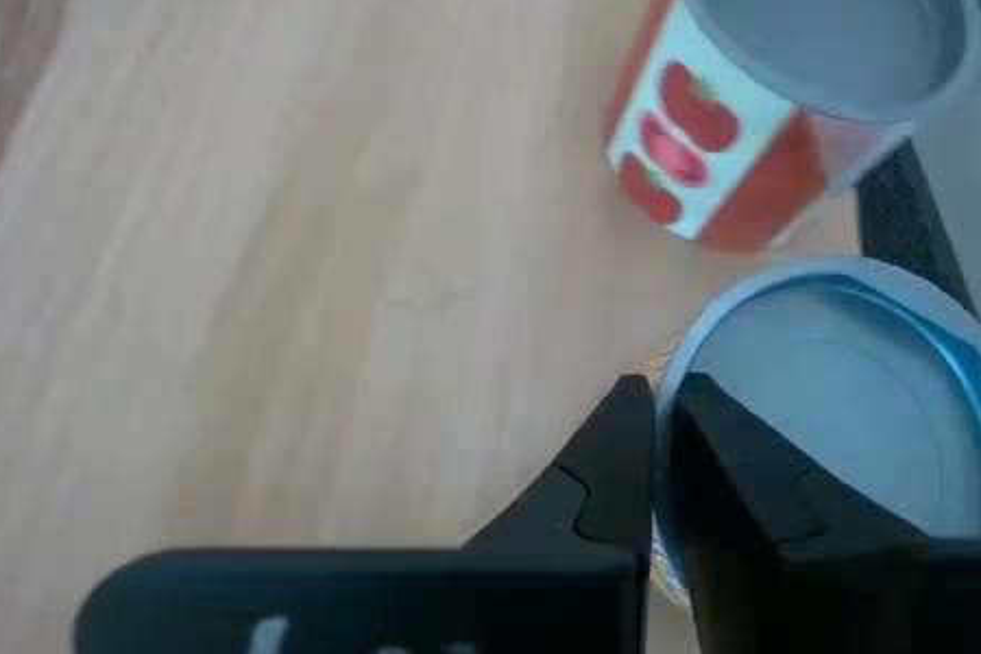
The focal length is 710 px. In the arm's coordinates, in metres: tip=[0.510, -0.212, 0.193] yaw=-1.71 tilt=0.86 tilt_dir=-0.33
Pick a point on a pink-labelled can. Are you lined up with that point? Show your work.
Pink-labelled can: at (805, 51)
Spot straight below the gripper: (606, 464)
Error right in the image ≈ 0.020 m
Error up in the image ≈ 0.057 m
Image right, in the arm's axes = (cos(yaw), sin(yaw)) = (cos(-1.71), sin(-1.71)) = (-0.139, -0.990)
Image up, in the arm's axes = (-sin(yaw), cos(yaw)) = (0.990, -0.139)
Move = error right * image right + error up * image up = 0.020 * (-0.139, -0.990) + 0.057 * (0.990, -0.139) = (0.054, -0.028) m
New position = tip + move = (0.510, -0.212) + (0.054, -0.028) = (0.564, -0.240) m
Length of the move = sqrt(0.054^2 + (-0.028)^2) = 0.061 m
Lined up (within 0.02 m)? 0.061 >= 0.02, so no
